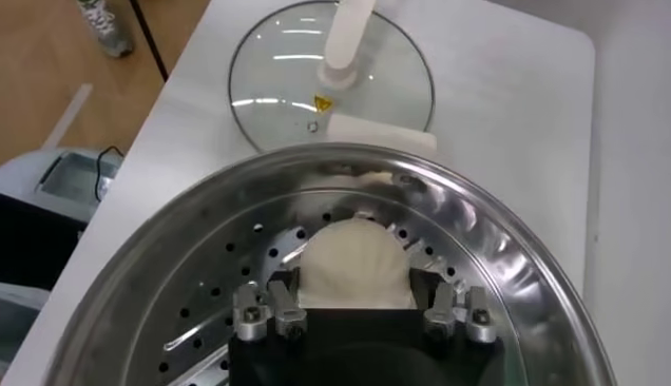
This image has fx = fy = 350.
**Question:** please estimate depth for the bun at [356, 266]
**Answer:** The bun at [356, 266] sits about 0.222 metres away.

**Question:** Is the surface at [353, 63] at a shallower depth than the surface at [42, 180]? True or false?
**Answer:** true

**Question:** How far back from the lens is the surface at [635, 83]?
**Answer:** 0.464 metres or so.

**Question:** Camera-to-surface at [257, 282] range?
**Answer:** Close to 0.253 metres.

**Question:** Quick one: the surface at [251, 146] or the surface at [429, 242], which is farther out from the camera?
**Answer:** That would be the surface at [251, 146].

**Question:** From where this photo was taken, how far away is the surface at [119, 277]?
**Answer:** It's 0.184 metres away.

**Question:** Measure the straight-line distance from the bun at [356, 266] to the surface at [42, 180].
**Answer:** Roughly 1.063 metres in a straight line.

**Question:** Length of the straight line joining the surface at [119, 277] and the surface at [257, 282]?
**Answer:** It's about 0.092 metres.

